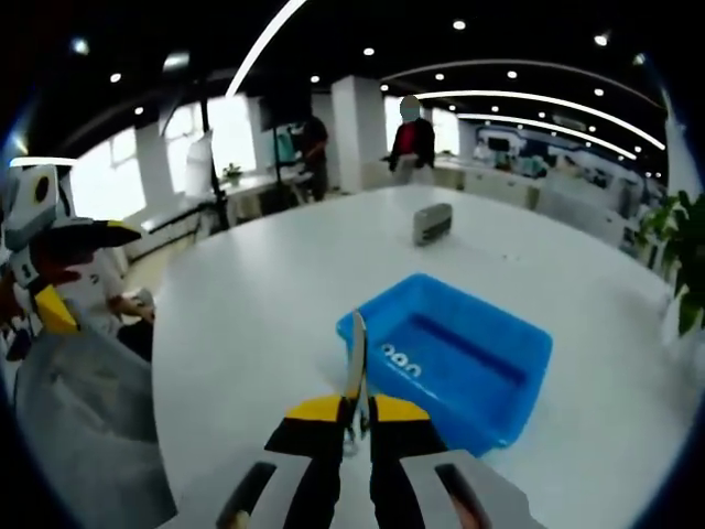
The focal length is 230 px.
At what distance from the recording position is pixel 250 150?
10.737 ft

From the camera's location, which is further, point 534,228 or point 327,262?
point 534,228

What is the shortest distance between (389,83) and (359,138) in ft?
5.106

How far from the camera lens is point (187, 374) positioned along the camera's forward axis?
0.212m

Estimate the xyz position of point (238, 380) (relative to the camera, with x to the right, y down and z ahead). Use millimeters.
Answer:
(-124, 107, 211)

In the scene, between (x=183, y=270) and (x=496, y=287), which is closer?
(x=496, y=287)

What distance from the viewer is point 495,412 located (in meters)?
0.156

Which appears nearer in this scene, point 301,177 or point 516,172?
point 301,177

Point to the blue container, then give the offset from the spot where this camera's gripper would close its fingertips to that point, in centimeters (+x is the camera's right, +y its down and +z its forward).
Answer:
(463, 364), offset (10.5, 2.3, 8.4)

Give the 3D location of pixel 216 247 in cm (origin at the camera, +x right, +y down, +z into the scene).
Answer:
(-38.3, -9.1, 55.9)

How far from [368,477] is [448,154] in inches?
240.14

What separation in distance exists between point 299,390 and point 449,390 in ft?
0.467

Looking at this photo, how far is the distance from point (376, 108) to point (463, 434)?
4.430 m

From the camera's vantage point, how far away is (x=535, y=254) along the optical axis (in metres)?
0.408

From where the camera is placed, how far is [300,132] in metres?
2.027

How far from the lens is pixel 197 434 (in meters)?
0.149

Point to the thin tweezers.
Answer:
(357, 352)

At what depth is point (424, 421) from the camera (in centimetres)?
7.4

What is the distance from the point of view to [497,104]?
348.4cm
